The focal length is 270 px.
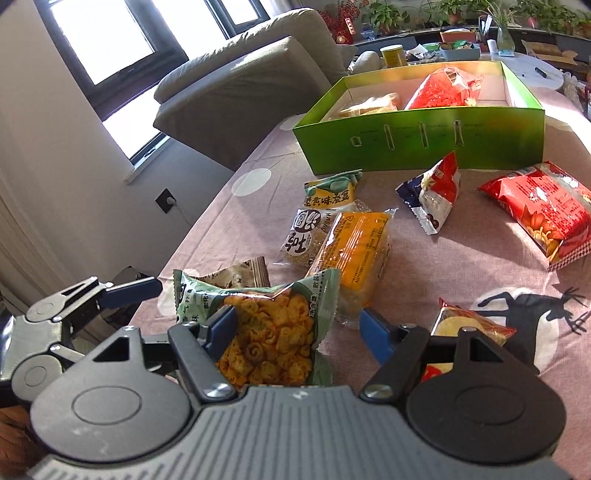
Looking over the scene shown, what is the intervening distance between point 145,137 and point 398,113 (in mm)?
1290

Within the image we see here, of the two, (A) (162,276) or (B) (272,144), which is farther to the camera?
(B) (272,144)

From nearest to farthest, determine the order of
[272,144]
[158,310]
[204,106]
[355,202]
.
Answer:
[355,202] → [158,310] → [272,144] → [204,106]

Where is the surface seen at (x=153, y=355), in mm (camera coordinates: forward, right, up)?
(81, -50, -39)

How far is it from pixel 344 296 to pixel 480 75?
1.305ft

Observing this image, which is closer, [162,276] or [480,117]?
[480,117]

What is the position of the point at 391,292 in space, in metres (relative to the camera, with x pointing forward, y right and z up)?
(0.189, 0.068, -0.034)

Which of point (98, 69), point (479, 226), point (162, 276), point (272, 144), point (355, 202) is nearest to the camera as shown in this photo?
point (479, 226)

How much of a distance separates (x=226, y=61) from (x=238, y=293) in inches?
27.48

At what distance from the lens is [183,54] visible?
1.178 meters

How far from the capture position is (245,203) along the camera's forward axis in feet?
1.213

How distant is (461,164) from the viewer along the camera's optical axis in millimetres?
237

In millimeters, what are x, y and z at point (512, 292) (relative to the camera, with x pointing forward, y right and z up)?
(142, 146, -32)

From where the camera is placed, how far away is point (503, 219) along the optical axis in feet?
0.597

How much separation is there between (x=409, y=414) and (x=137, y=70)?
1523mm

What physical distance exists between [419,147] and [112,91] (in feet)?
4.293

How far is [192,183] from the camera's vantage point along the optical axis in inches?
49.26

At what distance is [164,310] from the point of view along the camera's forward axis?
289 millimetres

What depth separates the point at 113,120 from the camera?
95.8 centimetres

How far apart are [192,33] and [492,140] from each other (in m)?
1.869

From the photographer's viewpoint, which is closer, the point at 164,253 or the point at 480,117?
the point at 480,117

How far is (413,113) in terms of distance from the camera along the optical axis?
0.223 metres

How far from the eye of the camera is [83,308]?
0.161 metres
